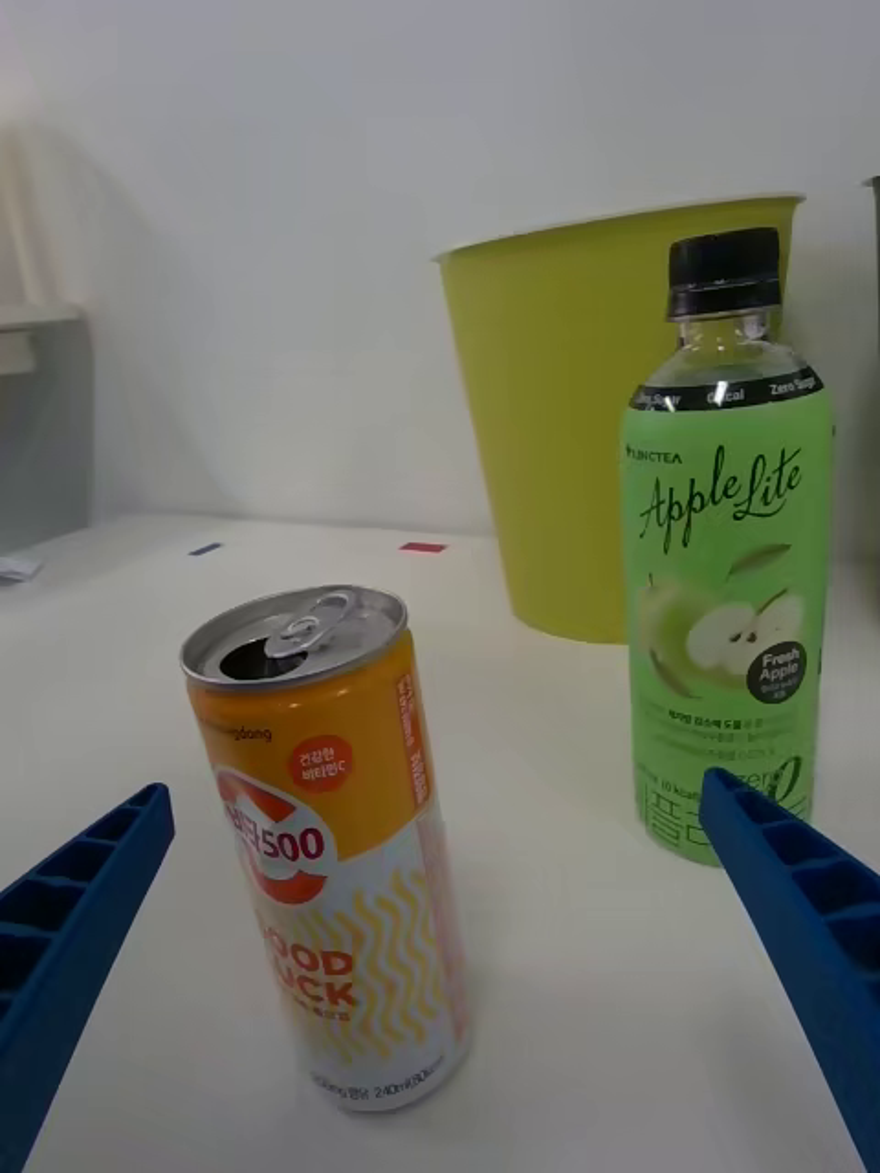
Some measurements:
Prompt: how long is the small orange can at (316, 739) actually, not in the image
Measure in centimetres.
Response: My estimate is 13.6 centimetres.

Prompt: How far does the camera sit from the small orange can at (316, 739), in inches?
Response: It's about 5.7 inches away.

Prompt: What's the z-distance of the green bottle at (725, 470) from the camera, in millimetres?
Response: Looks like 202 millimetres.

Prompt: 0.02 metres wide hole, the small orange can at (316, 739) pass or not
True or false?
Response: False.

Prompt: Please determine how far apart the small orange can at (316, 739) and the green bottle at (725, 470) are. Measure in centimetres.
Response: Close to 13.6 centimetres.

